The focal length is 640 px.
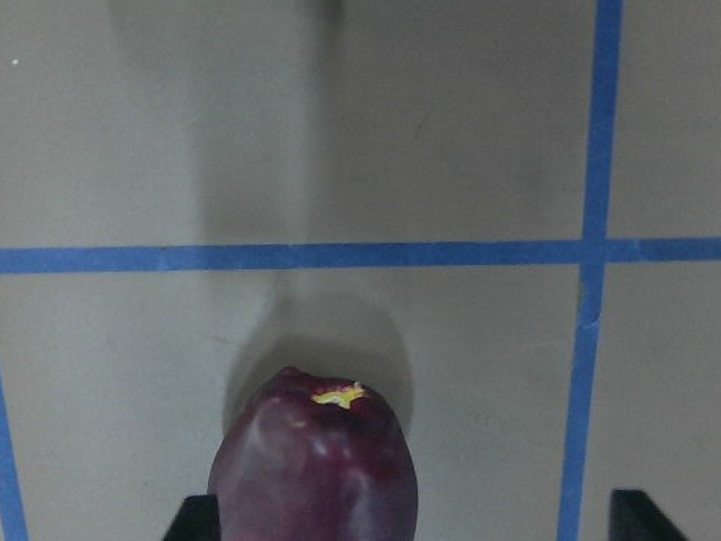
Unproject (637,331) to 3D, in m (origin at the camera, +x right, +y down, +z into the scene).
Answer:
(0.116, 0.026, 0.267)

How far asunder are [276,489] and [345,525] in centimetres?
2.6

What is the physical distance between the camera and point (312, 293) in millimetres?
251

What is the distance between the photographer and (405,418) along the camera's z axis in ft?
0.88

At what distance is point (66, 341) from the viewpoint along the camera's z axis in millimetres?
248

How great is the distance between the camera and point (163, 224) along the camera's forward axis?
9.40 inches

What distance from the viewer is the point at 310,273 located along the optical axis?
24.9 cm

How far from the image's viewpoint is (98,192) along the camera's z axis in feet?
0.77

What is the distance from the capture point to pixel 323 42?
0.745 ft

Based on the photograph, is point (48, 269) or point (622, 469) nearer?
point (48, 269)

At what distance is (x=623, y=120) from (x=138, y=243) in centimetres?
18.9

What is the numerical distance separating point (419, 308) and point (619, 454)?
11.5 cm

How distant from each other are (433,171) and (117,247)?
12.2 cm

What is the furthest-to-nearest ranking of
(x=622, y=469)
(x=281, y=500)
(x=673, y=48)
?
(x=622, y=469) → (x=673, y=48) → (x=281, y=500)

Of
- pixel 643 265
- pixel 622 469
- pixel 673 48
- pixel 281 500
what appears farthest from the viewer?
pixel 622 469

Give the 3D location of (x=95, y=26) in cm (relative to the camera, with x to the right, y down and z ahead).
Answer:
(-9.1, -8.3, 21.9)

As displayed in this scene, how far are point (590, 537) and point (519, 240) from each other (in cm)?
14.7

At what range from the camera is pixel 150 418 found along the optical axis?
0.851 feet

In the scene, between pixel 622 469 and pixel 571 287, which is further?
pixel 622 469

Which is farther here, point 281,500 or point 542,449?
point 542,449

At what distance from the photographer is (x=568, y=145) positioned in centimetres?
24.3

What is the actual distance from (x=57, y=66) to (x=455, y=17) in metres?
0.14

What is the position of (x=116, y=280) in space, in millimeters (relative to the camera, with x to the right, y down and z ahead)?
(-93, 4, 243)
